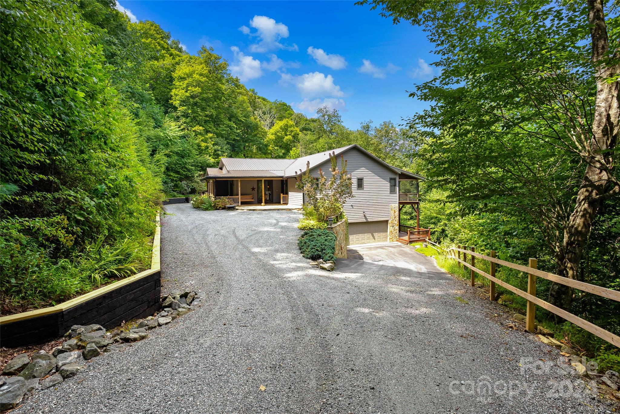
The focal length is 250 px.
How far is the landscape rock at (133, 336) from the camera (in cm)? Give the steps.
Endpoints: (118, 338), (147, 333)
Physical size ≈ 35.5 cm
Apparent size = √((147 − 118)² + (338 − 333)²) = 29 px
Depth = focal length × physical size / apparent size = 250 × 35.5 / 29 = 306.0 cm
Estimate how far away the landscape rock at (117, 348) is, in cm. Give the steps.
Endpoints: (104, 349), (131, 345)
Physical size ≈ 30.5 cm
Apparent size = √((131 − 104)² + (349 − 345)²) = 27 px
Depth = focal length × physical size / apparent size = 250 × 30.5 / 27 = 282.4 cm
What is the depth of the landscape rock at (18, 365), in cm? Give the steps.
Endpoints: (3, 373), (27, 354)
Physical size ≈ 27.7 cm
Apparent size = √((27 − 3)² + (373 − 354)²) = 31 px
Depth = focal length × physical size / apparent size = 250 × 27.7 / 31 = 223.4 cm
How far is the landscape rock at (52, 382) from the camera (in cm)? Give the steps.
Endpoints: (40, 386), (61, 376)
Physical size ≈ 20.3 cm
Apparent size = √((61 − 40)² + (386 − 376)²) = 23 px
Depth = focal length × physical size / apparent size = 250 × 20.3 / 23 = 220.7 cm
